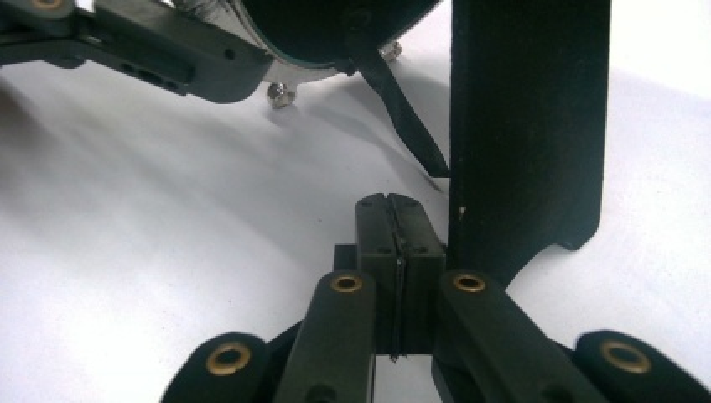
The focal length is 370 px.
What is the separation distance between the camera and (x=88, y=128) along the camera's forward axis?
14.7 centimetres

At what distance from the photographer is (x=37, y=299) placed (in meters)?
0.109

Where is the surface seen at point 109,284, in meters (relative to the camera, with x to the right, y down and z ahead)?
(-0.076, 0.026, 0.112)

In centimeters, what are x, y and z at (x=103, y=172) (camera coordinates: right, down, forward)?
(-9.4, -1.1, 13.5)

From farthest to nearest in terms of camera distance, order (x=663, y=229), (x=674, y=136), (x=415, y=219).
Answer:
(x=674, y=136)
(x=663, y=229)
(x=415, y=219)

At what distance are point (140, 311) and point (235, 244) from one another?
0.109 ft

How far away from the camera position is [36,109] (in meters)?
0.152

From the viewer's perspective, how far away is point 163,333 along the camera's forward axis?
104 mm

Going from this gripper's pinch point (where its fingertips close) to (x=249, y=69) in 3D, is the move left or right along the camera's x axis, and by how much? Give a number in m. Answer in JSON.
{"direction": "left", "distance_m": 0.036}

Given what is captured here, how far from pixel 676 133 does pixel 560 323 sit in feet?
0.361

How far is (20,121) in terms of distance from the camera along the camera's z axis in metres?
0.148

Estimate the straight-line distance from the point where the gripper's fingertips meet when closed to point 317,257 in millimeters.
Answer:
25

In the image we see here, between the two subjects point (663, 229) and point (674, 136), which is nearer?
point (663, 229)

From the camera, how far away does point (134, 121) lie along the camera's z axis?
0.150 meters

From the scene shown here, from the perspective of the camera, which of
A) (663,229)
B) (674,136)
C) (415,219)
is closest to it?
(415,219)

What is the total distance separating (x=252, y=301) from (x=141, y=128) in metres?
0.090

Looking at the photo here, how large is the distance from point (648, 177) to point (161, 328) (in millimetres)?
180

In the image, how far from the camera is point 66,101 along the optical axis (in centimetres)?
15.5

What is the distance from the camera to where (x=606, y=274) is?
4.65 inches

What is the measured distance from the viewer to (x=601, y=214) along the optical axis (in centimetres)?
13.1

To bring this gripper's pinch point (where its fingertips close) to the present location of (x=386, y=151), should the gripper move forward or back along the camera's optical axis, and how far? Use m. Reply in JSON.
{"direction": "forward", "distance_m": 0.033}

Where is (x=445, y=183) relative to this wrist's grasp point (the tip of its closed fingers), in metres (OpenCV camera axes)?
(0.025, -0.013, 0.026)

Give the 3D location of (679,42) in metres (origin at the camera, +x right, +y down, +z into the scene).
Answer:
(0.172, -0.084, 0.192)

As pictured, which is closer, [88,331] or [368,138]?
[88,331]

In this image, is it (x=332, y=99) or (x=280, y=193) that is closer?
(x=280, y=193)

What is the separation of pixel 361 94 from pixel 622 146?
0.365ft

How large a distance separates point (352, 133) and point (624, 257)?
0.106m
